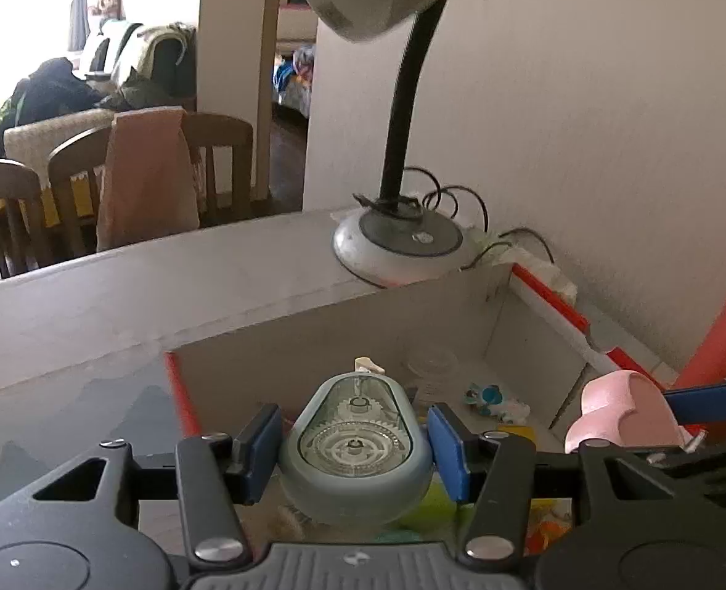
Q1. The grey desk lamp at column 400, row 244 further away than the grey-blue correction tape dispenser at column 355, row 457?
A1. yes

Q2. Measure how far the grey desk lamp at column 400, row 244 and the grey-blue correction tape dispenser at column 355, row 457 are from each other. [mm]
A2. 384 mm

Q3. What distance separates point column 207, row 491 from the camera? [mm]
A3. 77 mm

Q4. how far between point column 369, row 234 and point column 207, row 491
[mm]
A4. 446 mm

Q5. Estimate the extra distance from the camera to point column 322, row 237 compared with point column 185, row 513. [mm]
A5. 510 mm

Q6. Quick one: depth of point column 383, row 409? [mm]
A6. 145 mm

